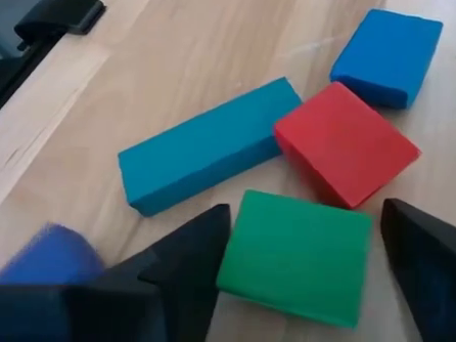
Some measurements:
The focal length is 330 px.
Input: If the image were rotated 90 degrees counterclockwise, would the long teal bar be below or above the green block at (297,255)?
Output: below
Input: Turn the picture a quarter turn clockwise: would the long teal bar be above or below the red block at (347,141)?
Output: above
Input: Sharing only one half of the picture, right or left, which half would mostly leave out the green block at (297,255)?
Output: left
